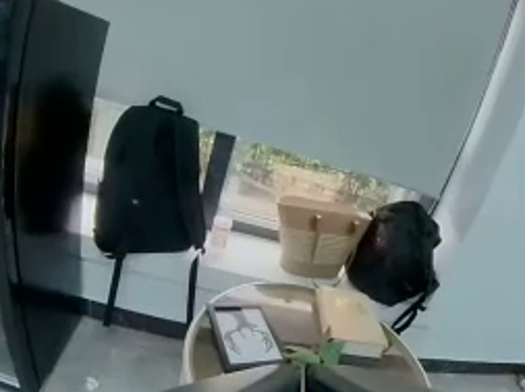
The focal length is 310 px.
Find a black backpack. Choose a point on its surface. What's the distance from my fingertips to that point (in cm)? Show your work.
Where the fingertips would meet: pixel (322, 357), depth ≈ 11.0 cm
Black backpack: pixel (148, 202), depth ≈ 95.3 cm
Forward = object depth - fingertip depth = 95.3 - 11.0 = 84.3 cm
Right of the fingertips ≈ -49.9 cm
Down from the fingertips ≈ -8.8 cm
Total distance = √(forward² + right² + down²) = √(84.3² + (-49.9)² + (-8.8)²) = 98.4 cm
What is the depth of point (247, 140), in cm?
114.3
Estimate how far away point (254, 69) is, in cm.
104.9
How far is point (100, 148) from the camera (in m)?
1.065
